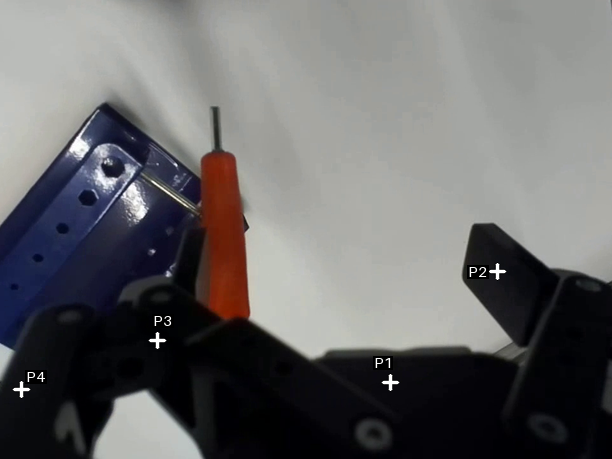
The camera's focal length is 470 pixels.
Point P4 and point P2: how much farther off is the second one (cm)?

Around 6.6 cm

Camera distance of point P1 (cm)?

Around 8.9 cm

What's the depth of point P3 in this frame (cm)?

Around 9.8 cm

